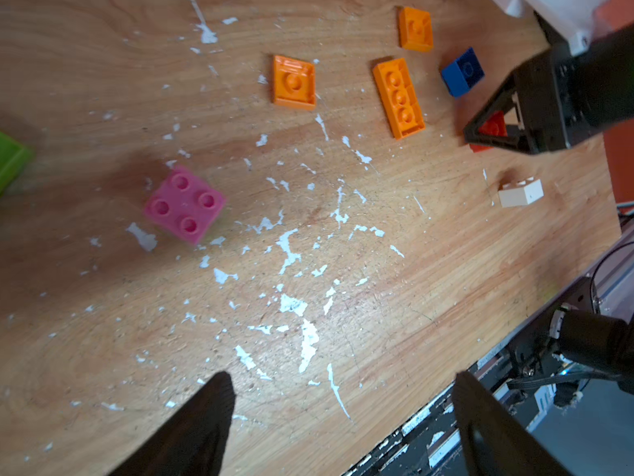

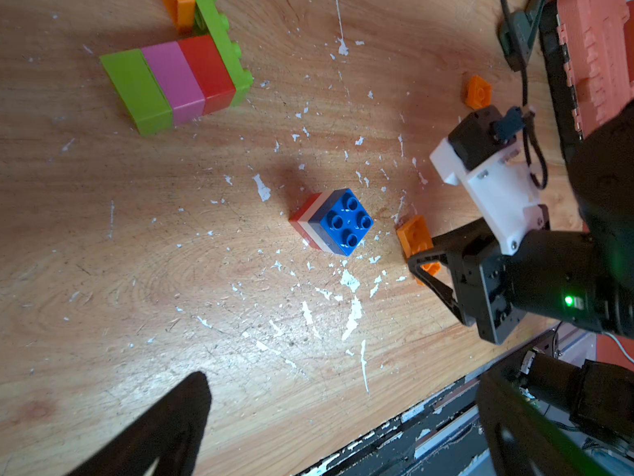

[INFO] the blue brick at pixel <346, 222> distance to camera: 7.2 inches
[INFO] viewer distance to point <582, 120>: 15.6 inches
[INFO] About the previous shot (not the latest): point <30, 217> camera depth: 6.8 inches
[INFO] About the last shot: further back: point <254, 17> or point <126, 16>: point <254, 17>
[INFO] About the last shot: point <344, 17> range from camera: 9.4 inches
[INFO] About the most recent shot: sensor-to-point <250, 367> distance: 8.7 inches
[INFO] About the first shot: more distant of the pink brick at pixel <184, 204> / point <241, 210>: point <241, 210>
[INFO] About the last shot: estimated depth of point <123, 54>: 5.9 inches
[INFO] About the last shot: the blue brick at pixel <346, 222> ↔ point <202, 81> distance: 4.6 inches
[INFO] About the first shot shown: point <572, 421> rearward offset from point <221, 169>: 6.2 inches
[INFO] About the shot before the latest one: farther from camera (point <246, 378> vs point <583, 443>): point <583, 443>
